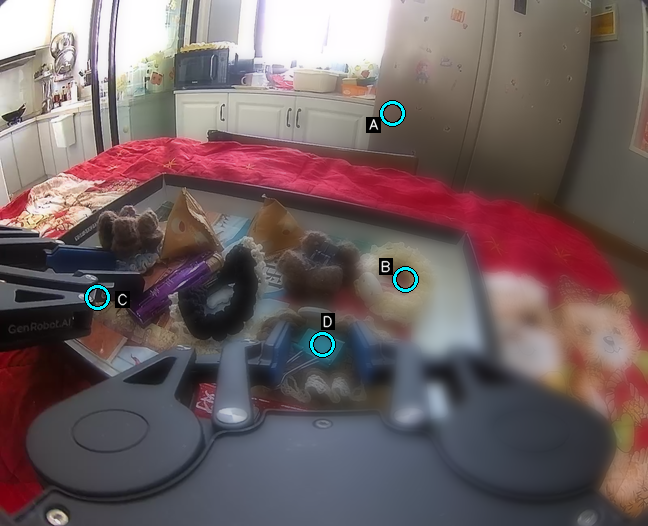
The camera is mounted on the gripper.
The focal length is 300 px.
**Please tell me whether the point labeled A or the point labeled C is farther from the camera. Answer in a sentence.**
The point labeled A lies farther out.

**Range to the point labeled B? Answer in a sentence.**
The point labeled B sits about 22.9 cm away.

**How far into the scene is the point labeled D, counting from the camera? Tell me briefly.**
16.2 cm or so.

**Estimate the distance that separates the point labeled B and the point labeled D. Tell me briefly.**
Around 9.8 cm.

